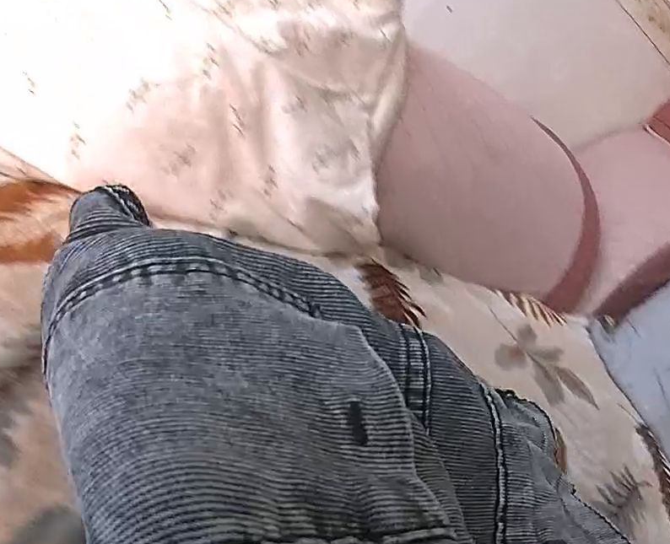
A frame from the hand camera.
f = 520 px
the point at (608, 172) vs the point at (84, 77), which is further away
point at (608, 172)
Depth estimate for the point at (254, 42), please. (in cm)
35.0
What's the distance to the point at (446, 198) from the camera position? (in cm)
55.0
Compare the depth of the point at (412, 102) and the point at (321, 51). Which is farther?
point at (412, 102)
